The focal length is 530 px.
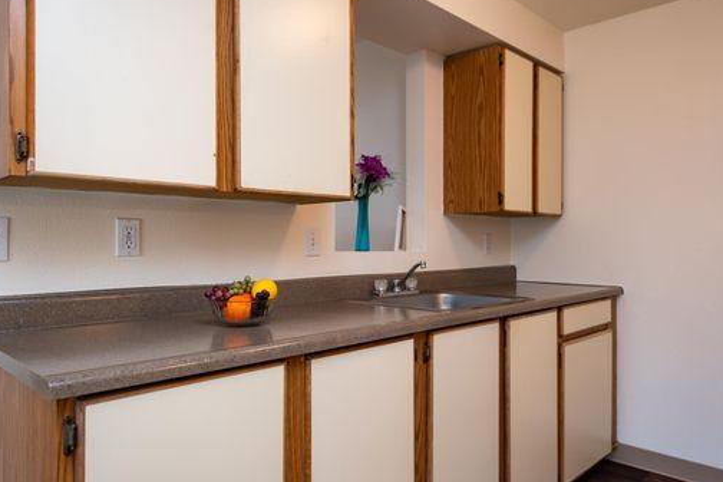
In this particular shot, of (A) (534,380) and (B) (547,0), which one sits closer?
(A) (534,380)

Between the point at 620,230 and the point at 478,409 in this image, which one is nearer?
the point at 478,409

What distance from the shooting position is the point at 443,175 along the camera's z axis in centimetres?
275

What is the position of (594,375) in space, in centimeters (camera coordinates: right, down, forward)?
(113, 65, 255)

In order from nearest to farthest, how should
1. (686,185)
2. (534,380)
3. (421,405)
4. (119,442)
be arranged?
(119,442) < (421,405) < (534,380) < (686,185)

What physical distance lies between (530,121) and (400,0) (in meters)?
1.00

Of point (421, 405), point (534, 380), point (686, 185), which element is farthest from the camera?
point (686, 185)

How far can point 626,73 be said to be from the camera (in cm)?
273

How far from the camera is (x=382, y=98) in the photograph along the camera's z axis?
127 inches

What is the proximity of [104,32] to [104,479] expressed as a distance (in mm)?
965

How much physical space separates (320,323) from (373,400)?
0.26 meters

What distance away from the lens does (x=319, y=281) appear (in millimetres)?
2074

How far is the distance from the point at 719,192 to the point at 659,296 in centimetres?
56

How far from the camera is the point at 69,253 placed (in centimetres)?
148

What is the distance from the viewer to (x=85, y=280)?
4.95 ft

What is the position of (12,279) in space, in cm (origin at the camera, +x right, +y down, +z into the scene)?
(-90, 10, 140)

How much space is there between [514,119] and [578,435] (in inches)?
59.9

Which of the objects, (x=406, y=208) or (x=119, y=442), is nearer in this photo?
(x=119, y=442)

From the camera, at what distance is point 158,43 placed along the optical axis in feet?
4.38

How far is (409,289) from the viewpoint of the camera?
242 cm

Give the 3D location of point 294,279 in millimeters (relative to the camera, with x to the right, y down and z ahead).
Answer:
(-249, 143, 2005)

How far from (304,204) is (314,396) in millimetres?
850

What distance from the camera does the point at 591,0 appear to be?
2.56 metres
